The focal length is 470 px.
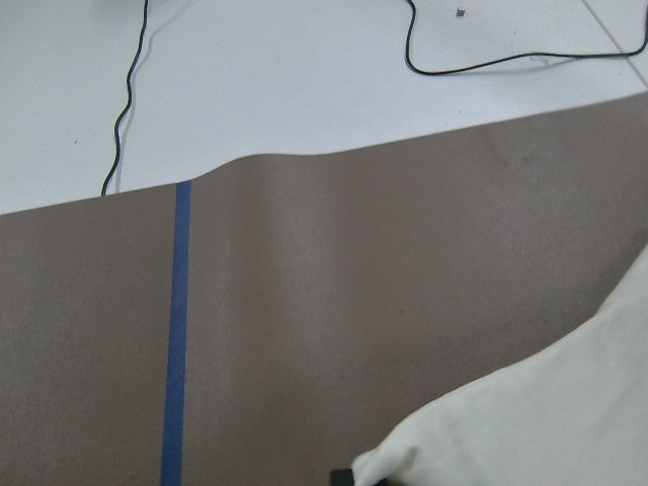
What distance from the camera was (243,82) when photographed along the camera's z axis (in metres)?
0.53

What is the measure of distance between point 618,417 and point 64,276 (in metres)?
0.30

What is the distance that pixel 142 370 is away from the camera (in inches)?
9.71

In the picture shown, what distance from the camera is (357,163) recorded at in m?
0.30

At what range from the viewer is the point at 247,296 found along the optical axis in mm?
262

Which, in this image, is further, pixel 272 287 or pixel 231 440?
pixel 272 287

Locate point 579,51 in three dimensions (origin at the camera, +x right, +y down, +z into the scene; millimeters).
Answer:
(264, -202, 486)

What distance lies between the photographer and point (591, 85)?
0.46m

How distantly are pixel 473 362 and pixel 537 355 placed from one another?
0.096ft

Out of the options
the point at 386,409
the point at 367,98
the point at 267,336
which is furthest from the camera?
the point at 367,98

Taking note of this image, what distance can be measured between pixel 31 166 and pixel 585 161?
1.695 feet

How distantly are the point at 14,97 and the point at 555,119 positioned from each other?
59.5cm

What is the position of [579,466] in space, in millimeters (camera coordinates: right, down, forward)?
(107, 92, 196)

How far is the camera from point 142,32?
602 millimetres

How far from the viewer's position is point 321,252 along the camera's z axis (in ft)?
0.89

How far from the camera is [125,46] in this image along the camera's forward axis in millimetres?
593

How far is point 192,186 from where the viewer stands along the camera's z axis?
30.9 centimetres

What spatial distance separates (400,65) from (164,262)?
1.163 feet

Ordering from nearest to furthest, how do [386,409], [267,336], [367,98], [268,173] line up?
[386,409] < [267,336] < [268,173] < [367,98]

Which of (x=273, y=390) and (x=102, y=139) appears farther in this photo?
(x=102, y=139)

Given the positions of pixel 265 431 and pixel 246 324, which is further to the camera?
pixel 246 324

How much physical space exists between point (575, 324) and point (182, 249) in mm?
219

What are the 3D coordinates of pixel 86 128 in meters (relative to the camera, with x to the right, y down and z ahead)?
(-0.263, -0.130, 0.520)
